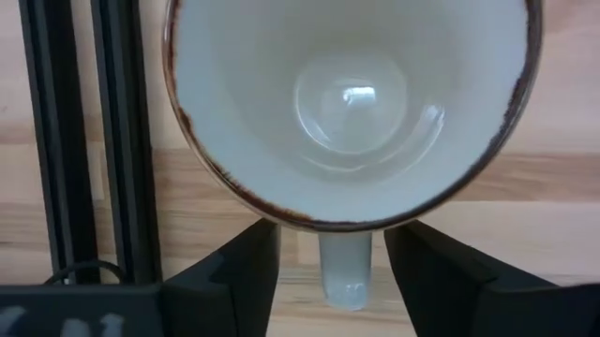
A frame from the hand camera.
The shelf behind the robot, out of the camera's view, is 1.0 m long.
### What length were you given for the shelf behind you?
The shelf is given as 1.0 m long.

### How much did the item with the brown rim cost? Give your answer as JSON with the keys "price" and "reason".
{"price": null, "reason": "The price can't be told from the photo."}

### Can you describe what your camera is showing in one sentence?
A white cup with a brown rim is seen from above on a wood-grained surface, with its handle between two black gripper fingers and two dark parallel bars on the left.

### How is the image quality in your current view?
The picture is a little soft and low in detail, but the main shapes are clear.

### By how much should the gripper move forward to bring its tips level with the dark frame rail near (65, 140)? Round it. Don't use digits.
Four inches.

